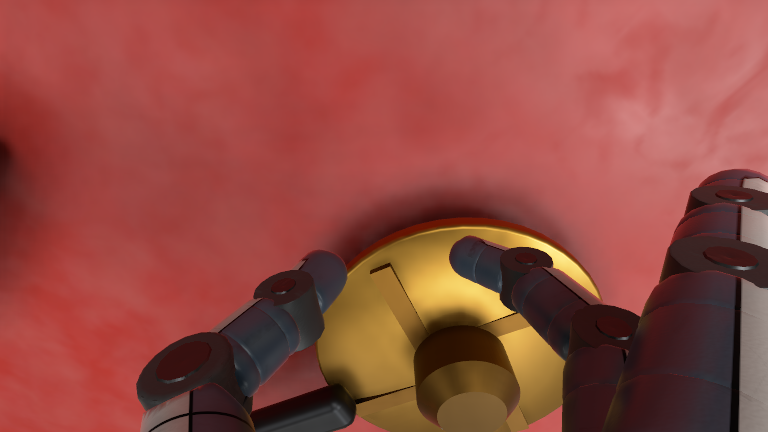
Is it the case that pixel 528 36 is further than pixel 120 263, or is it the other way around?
pixel 120 263

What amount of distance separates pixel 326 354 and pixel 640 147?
0.216 meters

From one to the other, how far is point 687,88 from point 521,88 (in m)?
0.082

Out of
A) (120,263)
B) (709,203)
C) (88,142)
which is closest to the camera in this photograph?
(709,203)

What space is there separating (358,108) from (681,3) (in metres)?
0.156

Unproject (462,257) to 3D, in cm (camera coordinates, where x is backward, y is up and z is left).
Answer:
(-12.4, -1.5, -2.8)

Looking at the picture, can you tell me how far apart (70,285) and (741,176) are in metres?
0.341

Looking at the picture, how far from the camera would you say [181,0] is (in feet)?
0.519

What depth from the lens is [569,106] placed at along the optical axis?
0.575 feet

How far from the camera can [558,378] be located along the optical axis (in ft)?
0.714

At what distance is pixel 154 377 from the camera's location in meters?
0.082

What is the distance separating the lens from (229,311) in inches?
9.28

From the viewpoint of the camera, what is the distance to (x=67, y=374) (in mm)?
265

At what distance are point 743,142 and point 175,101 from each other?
0.984 feet

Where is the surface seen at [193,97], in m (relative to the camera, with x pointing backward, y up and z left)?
(-0.176, 0.061, 0.098)

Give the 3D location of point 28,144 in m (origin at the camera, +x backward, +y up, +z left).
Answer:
(-0.188, 0.039, 0.196)

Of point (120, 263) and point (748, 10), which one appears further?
point (120, 263)

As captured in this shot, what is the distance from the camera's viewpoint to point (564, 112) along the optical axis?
0.579 ft

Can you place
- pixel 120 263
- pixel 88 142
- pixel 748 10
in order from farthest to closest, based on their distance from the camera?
pixel 120 263 > pixel 88 142 > pixel 748 10

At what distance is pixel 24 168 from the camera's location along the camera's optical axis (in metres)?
0.194

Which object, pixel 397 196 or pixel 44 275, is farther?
pixel 44 275

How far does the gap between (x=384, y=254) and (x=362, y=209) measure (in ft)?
0.109

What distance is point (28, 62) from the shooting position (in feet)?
0.559
